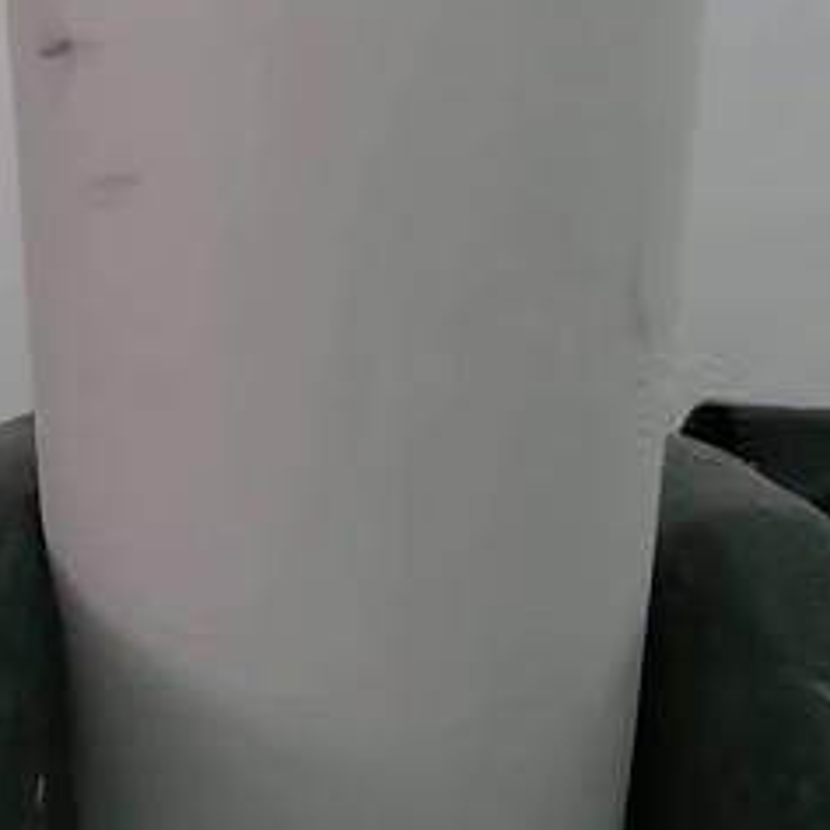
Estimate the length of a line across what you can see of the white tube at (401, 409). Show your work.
Real span ≈ 3.0 cm
Opposite edges: (40, 409), (663, 409)
Span in pixels = 663 − 40 = 623 px
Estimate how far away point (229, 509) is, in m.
0.065
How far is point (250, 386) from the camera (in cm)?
6.3
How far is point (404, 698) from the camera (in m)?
0.066
